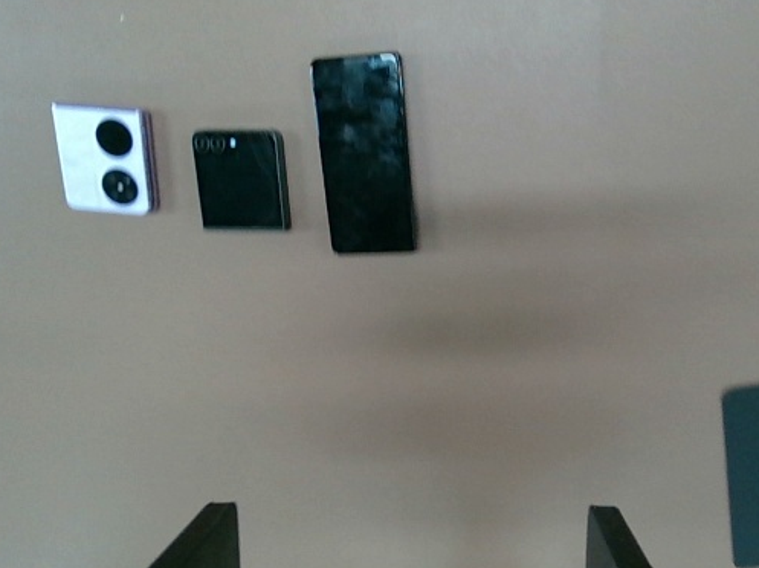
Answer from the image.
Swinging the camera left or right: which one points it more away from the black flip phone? right
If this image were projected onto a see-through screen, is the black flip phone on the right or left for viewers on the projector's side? left
